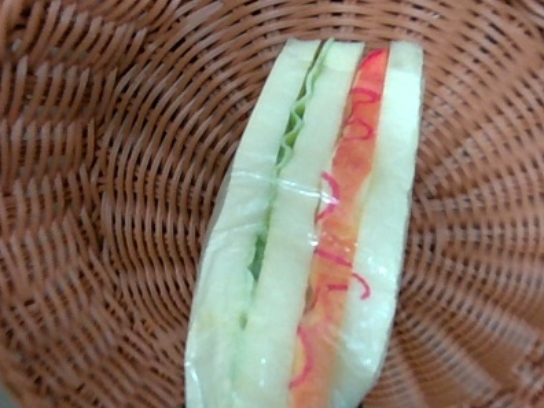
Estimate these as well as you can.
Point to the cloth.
not in view
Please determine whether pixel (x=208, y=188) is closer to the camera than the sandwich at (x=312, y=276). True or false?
false
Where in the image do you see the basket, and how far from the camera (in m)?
(x=539, y=151), 0.20 meters
